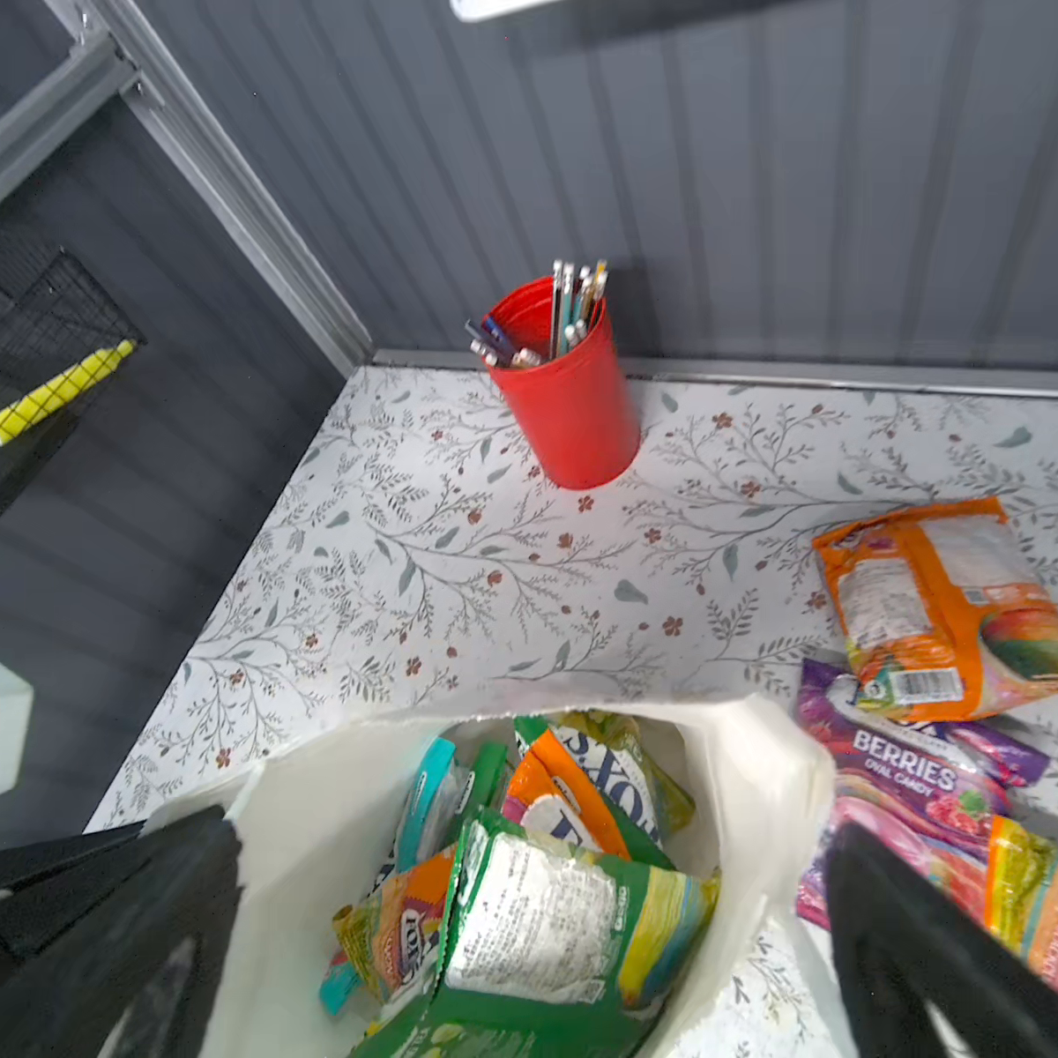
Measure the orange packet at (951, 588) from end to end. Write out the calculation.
Real size: about 14.3 cm
Endpoints: (929, 505), (986, 716)
Apparent size = sqrt((986 - 929)^2 + (716 - 505)^2) = 219 px
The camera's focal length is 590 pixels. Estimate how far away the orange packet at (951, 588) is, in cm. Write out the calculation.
Distance from the camera = focal length * real size / apparent size = 590 * 14.3 / 219 = 38.5 cm
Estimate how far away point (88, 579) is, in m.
0.60
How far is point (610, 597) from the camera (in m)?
0.51
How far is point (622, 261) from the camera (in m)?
0.56
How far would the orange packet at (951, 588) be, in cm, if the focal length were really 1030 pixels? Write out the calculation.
Distance from the camera = focal length * real size / apparent size = 1030 * 14.3 / 219 = 67.3 cm
